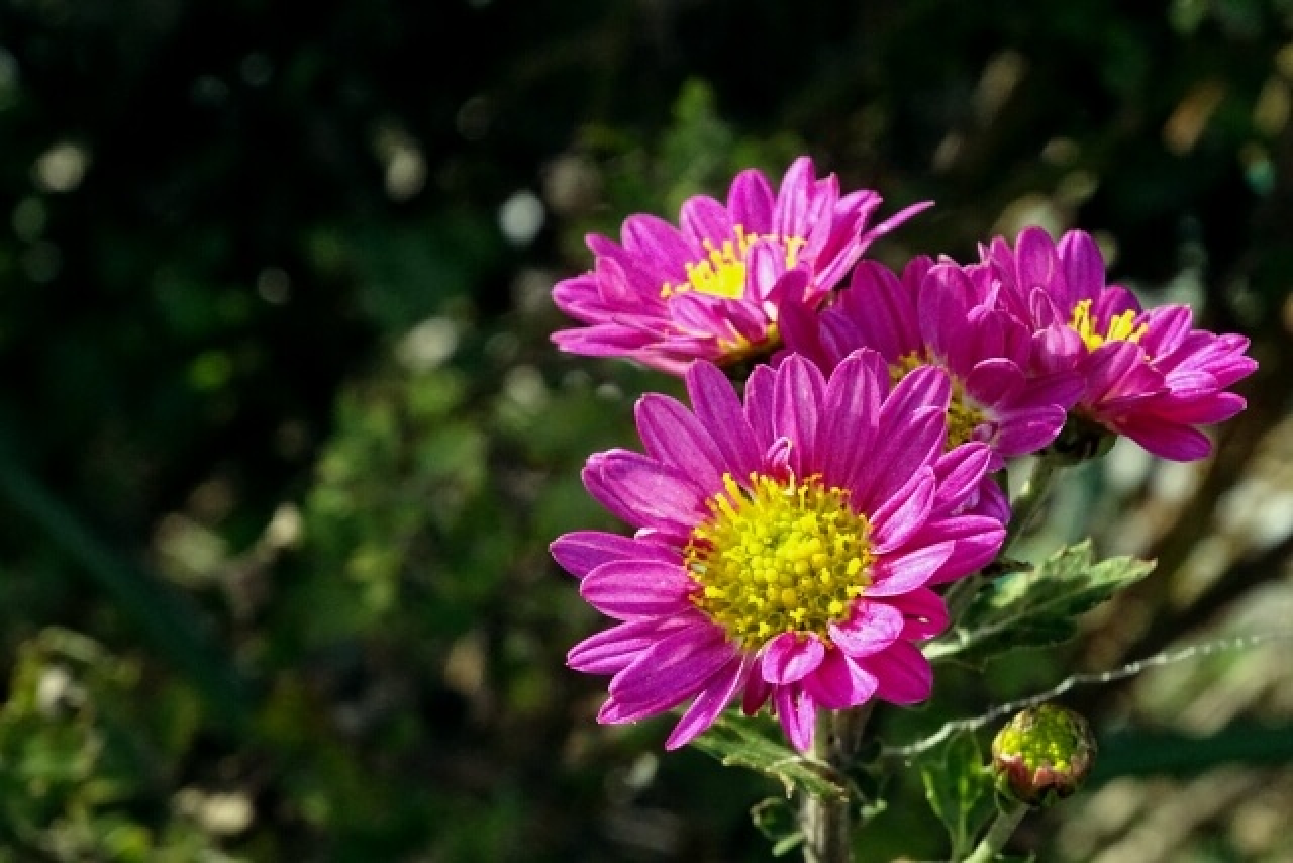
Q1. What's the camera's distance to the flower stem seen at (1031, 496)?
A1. 26.0 centimetres

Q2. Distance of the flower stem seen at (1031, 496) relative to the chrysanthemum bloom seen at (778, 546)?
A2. 2.5 centimetres

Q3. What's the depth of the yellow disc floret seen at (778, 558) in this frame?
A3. 25.5 centimetres

